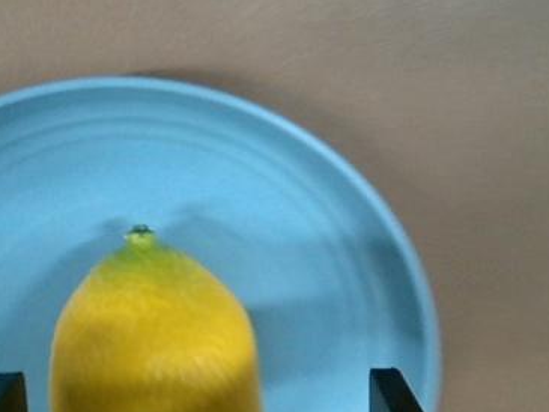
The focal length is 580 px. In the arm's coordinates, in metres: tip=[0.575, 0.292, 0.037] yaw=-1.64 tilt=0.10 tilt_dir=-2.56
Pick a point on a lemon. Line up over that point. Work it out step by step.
Lemon: at (155, 385)
Going straight down, the gripper lands at: (199, 378)
Gap right in the image ≈ -0.012 m
Gap up in the image ≈ 0.007 m
Image right, in the arm's axes = (cos(yaw), sin(yaw)) = (cos(-1.64), sin(-1.64)) = (-0.069, -0.998)
Image up, in the arm's axes = (-sin(yaw), cos(yaw)) = (0.998, -0.069)
Move = gap right * image right + gap up * image up = -0.012 * (-0.069, -0.998) + 0.007 * (0.998, -0.069) = (0.008, 0.011) m
Target = tip + move = (0.575, 0.292) + (0.008, 0.011) = (0.583, 0.303) m
Length of the move = sqrt(0.008^2 + 0.011^2) = 0.014 m
Lined up before the move (within 0.02 m)? 0.014 < 0.02, so yes
